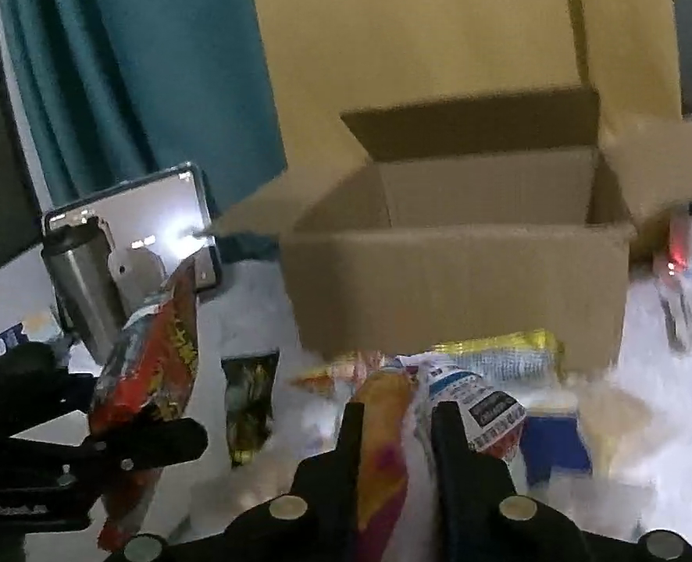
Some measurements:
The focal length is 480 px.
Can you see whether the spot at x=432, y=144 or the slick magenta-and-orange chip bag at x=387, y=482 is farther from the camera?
The spot at x=432, y=144.
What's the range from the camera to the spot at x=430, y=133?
49.2 cm.
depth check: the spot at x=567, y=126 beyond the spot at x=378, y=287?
Yes.
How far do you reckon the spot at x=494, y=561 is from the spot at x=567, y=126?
46.8 cm.
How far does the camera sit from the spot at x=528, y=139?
47.2 cm.
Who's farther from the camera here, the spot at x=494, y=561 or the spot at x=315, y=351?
The spot at x=315, y=351.
